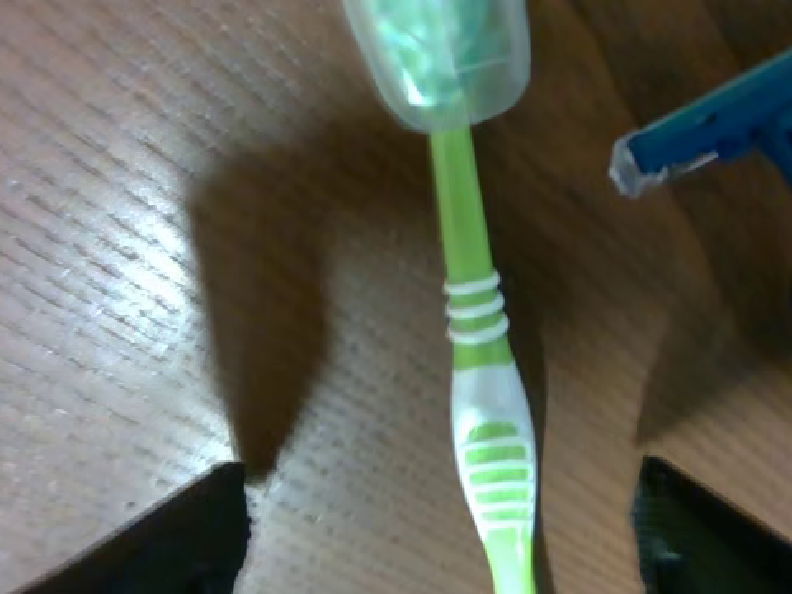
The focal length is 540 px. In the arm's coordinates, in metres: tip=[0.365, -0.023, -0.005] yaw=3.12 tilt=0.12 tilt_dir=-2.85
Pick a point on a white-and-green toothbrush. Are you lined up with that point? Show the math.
White-and-green toothbrush: pixel (446, 47)
Spot straight below the gripper: (420, 457)
Error right in the image ≈ 0.002 m
Error up in the image ≈ 0.071 m
Image right, in the arm's axes = (cos(yaw), sin(yaw)) = (cos(3.12), sin(3.12)) = (-1.000, 0.022)
Image up, in the arm's axes = (-sin(yaw), cos(yaw)) = (-0.022, -1.000)
Move = error right * image right + error up * image up = 0.002 * (-1.000, 0.022) + 0.071 * (-0.022, -1.000) = (-0.004, -0.071) m
Goal = tip + move = (0.365, -0.023) + (-0.004, -0.071) = (0.361, -0.094) m
Length of the move = sqrt((-0.004)^2 + (-0.071)^2) = 0.071 m
Lined up (within 0.02 m)? 0.071 >= 0.02, so no
